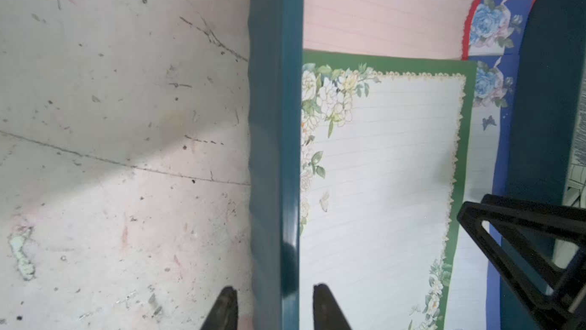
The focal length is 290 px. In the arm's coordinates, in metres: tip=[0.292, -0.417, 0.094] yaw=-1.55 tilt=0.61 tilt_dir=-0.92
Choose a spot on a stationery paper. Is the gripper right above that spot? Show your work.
Stationery paper: at (385, 109)
Going straight down, the gripper lands at: (210, 221)
Gap right in the picture: about 0.116 m
Gap up in the picture: about 0.058 m
Picture right, in the arm's axes = (cos(yaw), sin(yaw)) = (cos(-1.55), sin(-1.55)) = (0.021, -1.000)
Picture up, in the arm's axes = (-sin(yaw), cos(yaw)) = (1.000, 0.021)
Move = gap right * picture right + gap up * picture up = 0.116 * (0.021, -1.000) + 0.058 * (1.000, 0.021) = (0.060, -0.115) m
Target = tip + move = (0.292, -0.417) + (0.060, -0.115) = (0.352, -0.532) m
Length of the move = sqrt(0.060^2 + (-0.115)^2) = 0.130 m
Lined up (within 0.02 m)? 0.130 >= 0.02, so no
